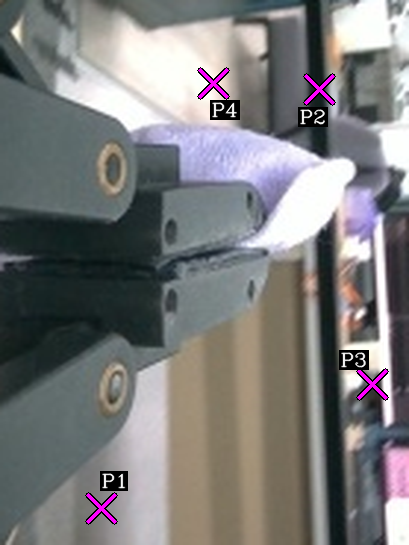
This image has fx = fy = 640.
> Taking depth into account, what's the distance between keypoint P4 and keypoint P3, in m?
About 1.74 metres, straight-line.
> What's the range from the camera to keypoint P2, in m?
Somewhere near 1.07 metres.
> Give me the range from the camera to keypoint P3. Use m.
1.70 metres or so.
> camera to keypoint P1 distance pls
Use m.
Roughly 1.92 metres from the viewpoint.
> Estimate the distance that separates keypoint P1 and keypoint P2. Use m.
The distance is about 1.38 metres.
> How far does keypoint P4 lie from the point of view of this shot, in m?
The camera is 2.93 metres from keypoint P4.
